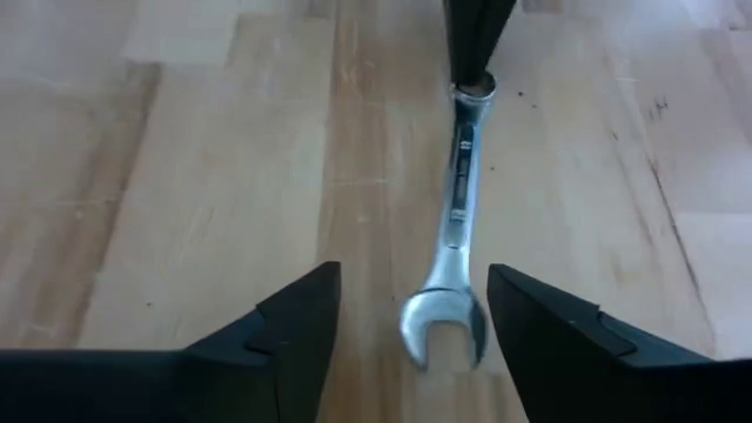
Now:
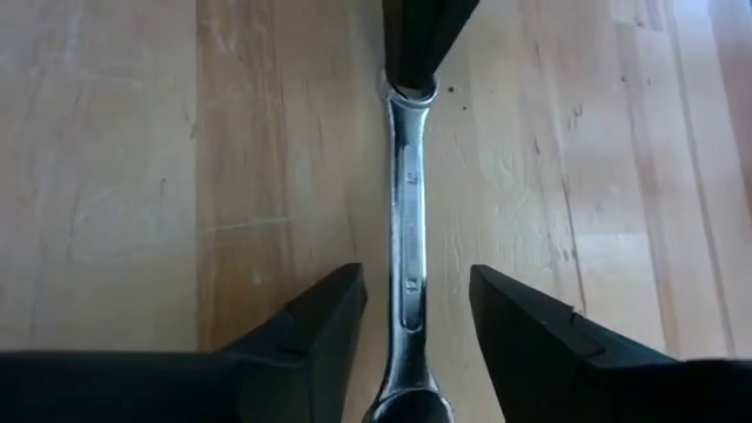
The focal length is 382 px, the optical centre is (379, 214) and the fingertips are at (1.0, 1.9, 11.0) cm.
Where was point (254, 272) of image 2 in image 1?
[358, 214]
